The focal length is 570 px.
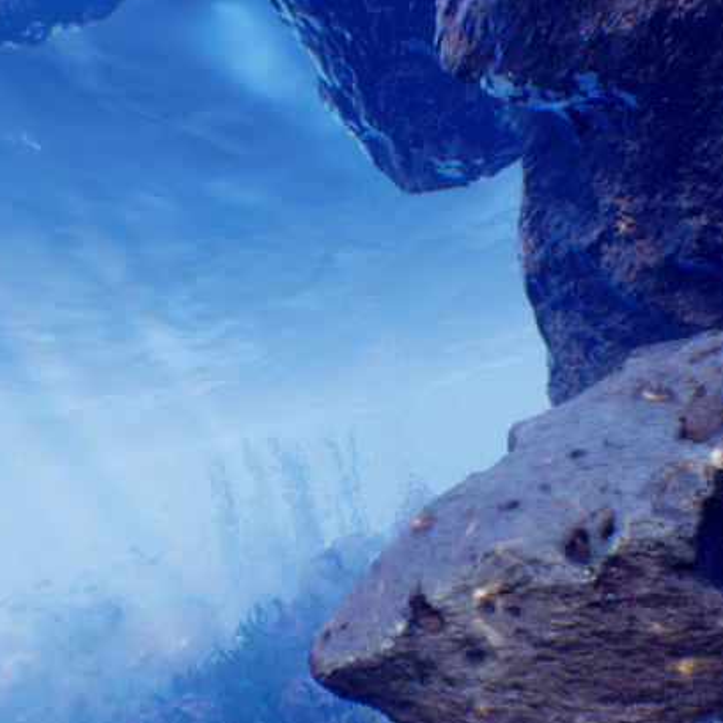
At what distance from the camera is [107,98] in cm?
1106

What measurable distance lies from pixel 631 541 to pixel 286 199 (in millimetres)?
14215

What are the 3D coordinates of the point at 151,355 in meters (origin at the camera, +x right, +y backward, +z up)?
(-9.64, -26.72, 0.10)

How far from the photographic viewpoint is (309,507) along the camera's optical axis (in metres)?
27.1

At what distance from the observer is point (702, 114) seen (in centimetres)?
327

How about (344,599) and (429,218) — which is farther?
(429,218)

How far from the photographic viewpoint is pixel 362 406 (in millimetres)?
56692

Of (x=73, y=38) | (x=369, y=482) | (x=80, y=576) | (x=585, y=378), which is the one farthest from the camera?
(x=369, y=482)

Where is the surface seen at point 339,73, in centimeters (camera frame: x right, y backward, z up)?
(-20, -582, 272)

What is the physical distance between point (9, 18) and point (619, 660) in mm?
9241

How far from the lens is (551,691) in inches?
110

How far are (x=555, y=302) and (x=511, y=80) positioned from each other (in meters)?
2.12

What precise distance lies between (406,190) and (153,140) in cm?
782

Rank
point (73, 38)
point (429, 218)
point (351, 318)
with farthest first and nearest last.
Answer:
point (351, 318) > point (429, 218) > point (73, 38)

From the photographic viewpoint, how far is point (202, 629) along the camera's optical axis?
58.7 ft

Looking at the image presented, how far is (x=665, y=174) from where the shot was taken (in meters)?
3.57

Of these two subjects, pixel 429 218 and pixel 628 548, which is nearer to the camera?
pixel 628 548

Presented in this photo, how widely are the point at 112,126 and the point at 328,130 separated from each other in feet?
14.3

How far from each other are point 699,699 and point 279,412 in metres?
48.3

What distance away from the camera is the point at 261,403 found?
4410 centimetres

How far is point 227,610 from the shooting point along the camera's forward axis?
85.5ft

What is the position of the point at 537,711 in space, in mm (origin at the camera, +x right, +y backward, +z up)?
(949, -2817, -1885)

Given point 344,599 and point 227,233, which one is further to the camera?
point 227,233
